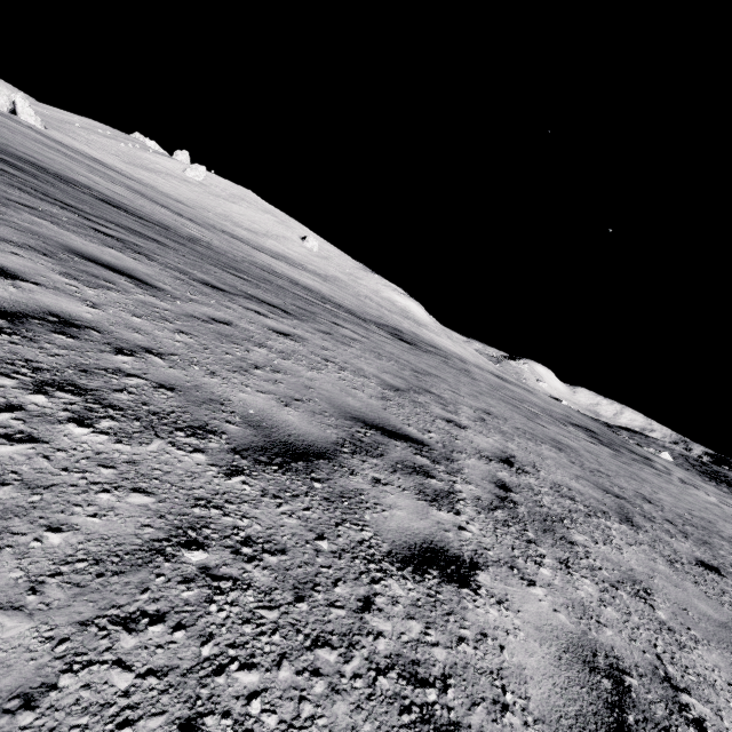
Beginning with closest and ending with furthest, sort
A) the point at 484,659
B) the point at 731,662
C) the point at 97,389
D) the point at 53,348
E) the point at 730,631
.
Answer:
the point at 484,659 < the point at 97,389 < the point at 53,348 < the point at 731,662 < the point at 730,631

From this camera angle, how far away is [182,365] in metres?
3.02

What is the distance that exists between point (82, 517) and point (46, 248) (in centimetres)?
437

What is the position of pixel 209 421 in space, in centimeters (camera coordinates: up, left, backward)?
(-36, 102, -240)

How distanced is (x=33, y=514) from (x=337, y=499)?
1.44 m

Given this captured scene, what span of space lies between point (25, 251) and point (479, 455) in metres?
5.74

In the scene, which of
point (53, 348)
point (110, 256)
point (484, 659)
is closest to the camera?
point (484, 659)

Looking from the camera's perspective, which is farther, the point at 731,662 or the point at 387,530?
the point at 731,662

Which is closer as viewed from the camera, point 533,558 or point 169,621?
point 169,621

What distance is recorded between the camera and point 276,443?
8.39 feet

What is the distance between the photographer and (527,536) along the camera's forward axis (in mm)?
3154

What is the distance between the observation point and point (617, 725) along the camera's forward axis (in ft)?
5.39

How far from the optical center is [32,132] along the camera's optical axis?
3572 centimetres

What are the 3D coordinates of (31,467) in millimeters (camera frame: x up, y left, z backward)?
(-396, 1308, -1431)

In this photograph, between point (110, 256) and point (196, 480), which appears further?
point (110, 256)

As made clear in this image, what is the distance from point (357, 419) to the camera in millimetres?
3904

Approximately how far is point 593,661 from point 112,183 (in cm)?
3314

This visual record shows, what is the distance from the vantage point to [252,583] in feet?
4.66

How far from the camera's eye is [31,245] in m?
4.09

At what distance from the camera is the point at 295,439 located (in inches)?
108

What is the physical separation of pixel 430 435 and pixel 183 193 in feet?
213

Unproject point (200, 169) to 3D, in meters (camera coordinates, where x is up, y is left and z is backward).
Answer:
(36.85, 31.04, -68.75)

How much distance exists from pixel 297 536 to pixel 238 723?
2.64ft
